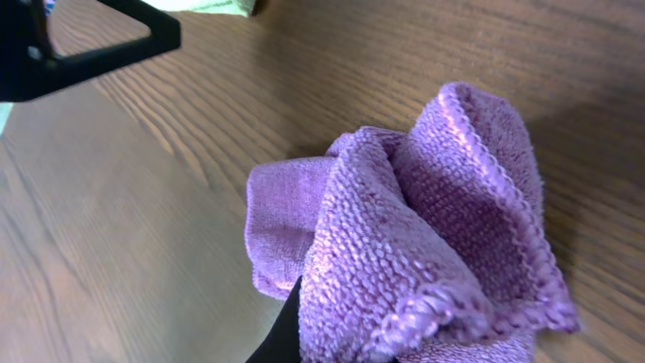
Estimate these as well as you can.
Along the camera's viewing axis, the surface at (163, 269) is 11 in out.
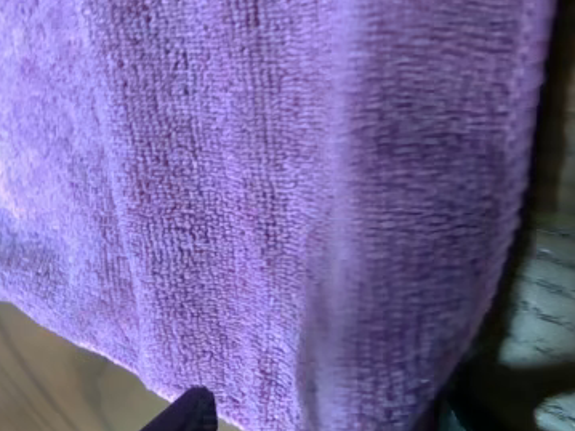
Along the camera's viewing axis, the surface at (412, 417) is 4 in out.
